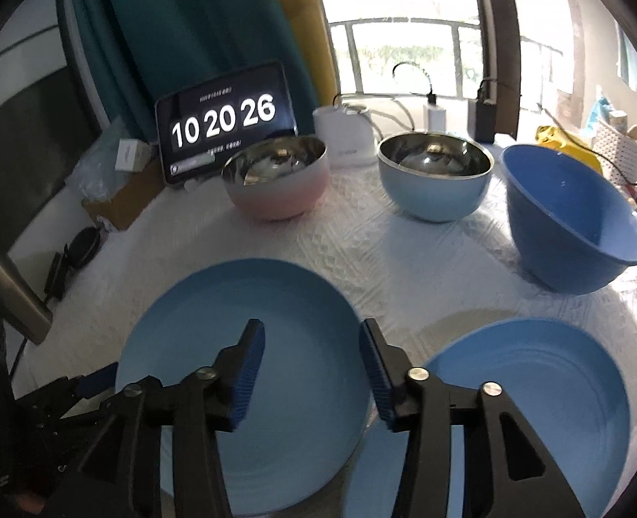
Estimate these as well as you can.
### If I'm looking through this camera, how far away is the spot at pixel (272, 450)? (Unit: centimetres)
It's 12.4 cm away.

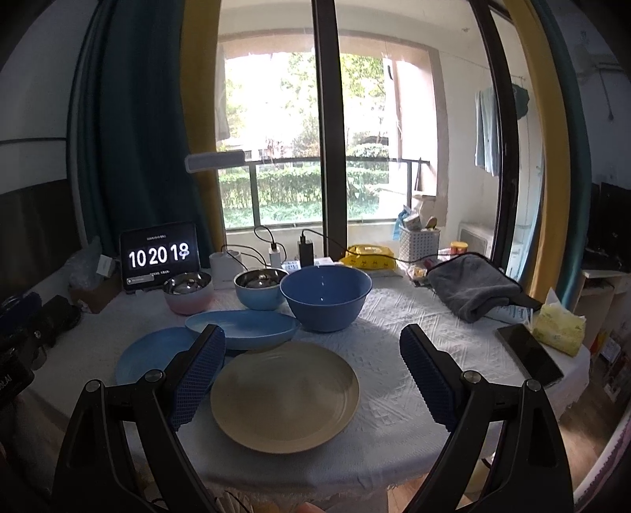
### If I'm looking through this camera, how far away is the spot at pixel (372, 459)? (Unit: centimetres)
It's 19.1 cm away.

